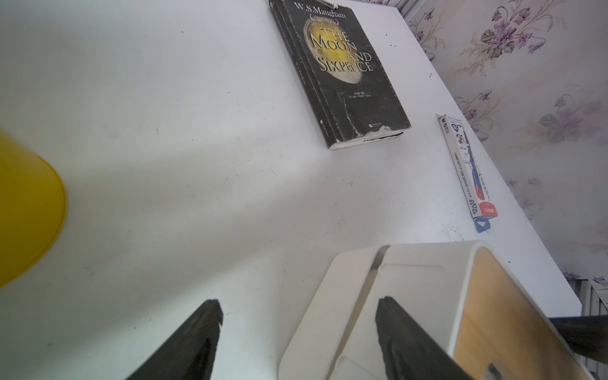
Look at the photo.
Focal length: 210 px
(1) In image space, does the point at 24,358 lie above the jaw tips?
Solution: No.
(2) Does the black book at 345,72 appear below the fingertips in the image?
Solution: No.
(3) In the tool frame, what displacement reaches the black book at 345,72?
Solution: The hand-frame displacement from the fingertips to the black book at 345,72 is 62 mm to the right, 88 mm up and 267 mm forward.
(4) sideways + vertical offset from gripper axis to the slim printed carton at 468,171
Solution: Move the gripper 287 mm to the right and 52 mm down.
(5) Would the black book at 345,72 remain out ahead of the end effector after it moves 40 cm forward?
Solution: no
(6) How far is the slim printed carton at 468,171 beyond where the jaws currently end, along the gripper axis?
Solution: Something like 272 mm.
